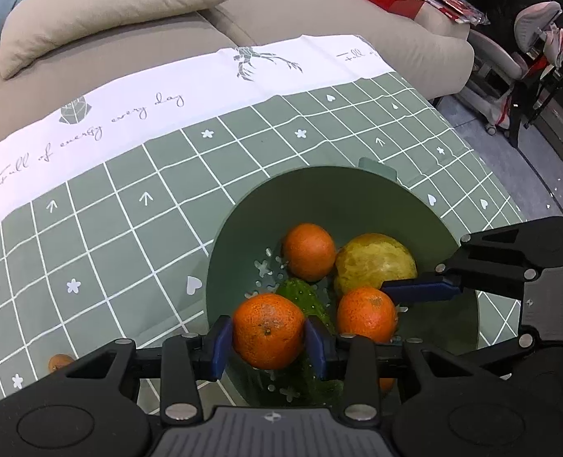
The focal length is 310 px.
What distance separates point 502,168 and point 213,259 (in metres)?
1.46

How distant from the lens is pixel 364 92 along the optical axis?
0.42 meters

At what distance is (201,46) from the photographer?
427 mm

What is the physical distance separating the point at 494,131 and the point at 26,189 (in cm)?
174.4

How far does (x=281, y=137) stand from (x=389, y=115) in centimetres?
18.2

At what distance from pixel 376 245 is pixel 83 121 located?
1.173ft

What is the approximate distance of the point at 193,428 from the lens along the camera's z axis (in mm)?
47

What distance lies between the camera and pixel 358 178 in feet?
0.74

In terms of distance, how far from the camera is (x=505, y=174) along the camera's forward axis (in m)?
1.11

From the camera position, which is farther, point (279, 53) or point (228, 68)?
point (279, 53)

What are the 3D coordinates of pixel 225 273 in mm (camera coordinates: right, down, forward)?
(-36, 29, 192)

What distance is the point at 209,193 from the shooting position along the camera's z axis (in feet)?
0.92

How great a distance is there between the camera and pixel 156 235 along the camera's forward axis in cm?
25.1

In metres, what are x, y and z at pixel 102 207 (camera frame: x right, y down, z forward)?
(-0.170, -0.023, 0.254)

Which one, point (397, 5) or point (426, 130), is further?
point (397, 5)

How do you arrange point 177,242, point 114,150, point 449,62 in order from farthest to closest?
point 449,62 → point 114,150 → point 177,242

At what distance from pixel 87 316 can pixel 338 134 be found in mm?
330

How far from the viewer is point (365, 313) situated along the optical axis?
0.598 feet

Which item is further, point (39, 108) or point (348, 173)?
point (39, 108)

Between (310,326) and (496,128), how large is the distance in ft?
5.39

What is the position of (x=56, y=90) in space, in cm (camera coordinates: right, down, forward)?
(-32.8, -21.3, 32.6)

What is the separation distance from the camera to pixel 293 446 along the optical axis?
1.77 inches

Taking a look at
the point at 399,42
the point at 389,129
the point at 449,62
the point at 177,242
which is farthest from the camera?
the point at 449,62
